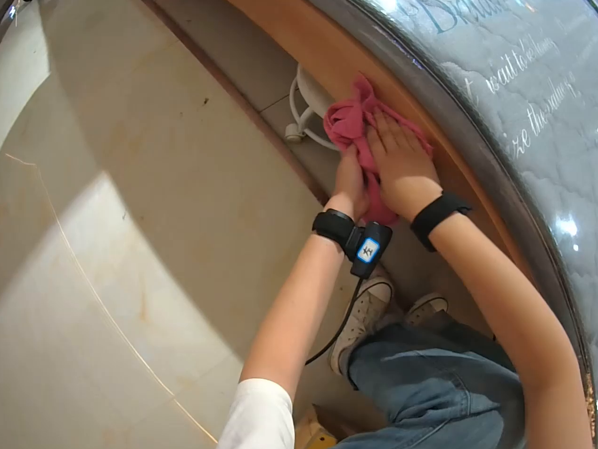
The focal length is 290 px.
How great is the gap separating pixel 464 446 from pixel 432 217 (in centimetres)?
24.6

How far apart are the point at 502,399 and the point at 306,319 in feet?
0.764

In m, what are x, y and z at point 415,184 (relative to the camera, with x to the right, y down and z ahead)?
(0.126, -0.046, 0.297)

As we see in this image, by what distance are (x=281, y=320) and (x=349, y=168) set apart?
20.5 cm

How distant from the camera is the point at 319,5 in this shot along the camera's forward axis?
322 mm

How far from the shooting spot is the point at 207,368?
610 mm

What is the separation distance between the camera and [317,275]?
1.044 ft

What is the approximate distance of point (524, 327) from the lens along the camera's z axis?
0.624 feet

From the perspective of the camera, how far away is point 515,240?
29.8cm

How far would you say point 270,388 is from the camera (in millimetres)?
243

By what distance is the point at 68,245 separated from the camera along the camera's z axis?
0.593m

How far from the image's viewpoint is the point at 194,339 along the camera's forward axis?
607 mm

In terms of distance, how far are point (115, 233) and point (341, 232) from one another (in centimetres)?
57.2

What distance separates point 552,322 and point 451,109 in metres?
0.250

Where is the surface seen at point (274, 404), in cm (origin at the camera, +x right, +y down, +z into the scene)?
(-2.4, 16.3, 22.7)

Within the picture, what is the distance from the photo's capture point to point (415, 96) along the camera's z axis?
312 mm

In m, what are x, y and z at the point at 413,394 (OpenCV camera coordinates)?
(0.131, 0.195, 0.275)

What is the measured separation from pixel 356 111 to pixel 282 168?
1.178 feet
